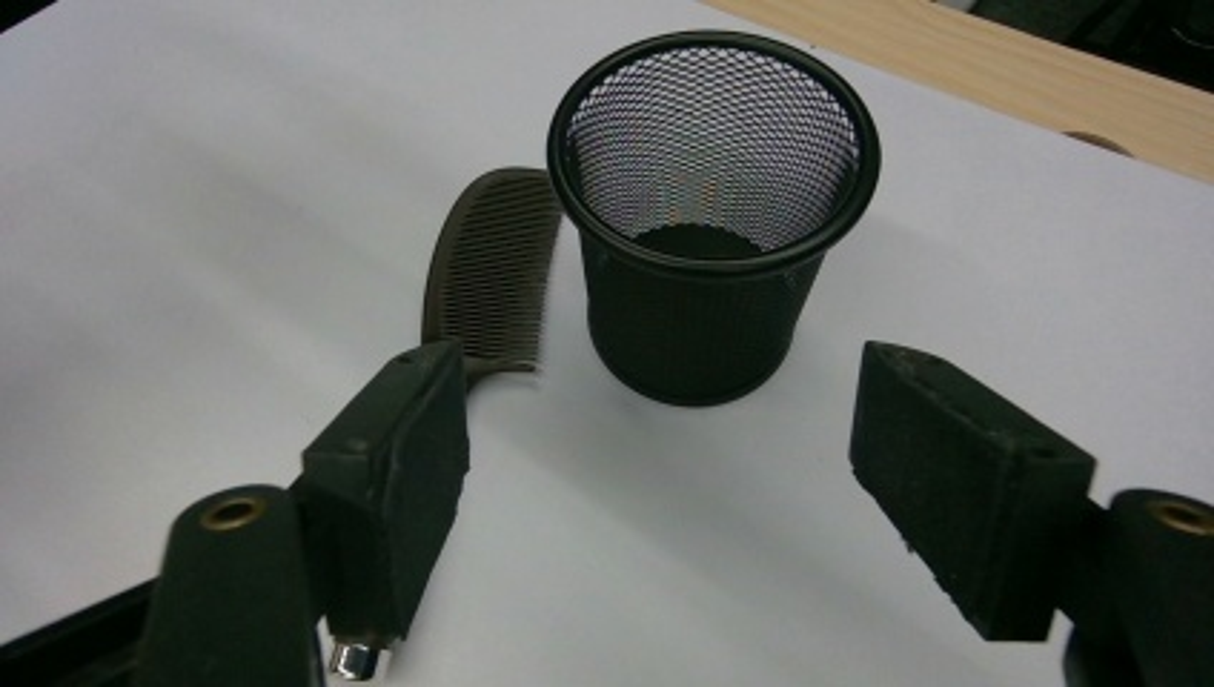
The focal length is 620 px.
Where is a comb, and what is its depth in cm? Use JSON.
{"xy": [488, 281], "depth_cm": 26.3}
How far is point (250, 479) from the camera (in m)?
0.234
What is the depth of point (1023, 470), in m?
0.066
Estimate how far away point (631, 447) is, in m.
0.231
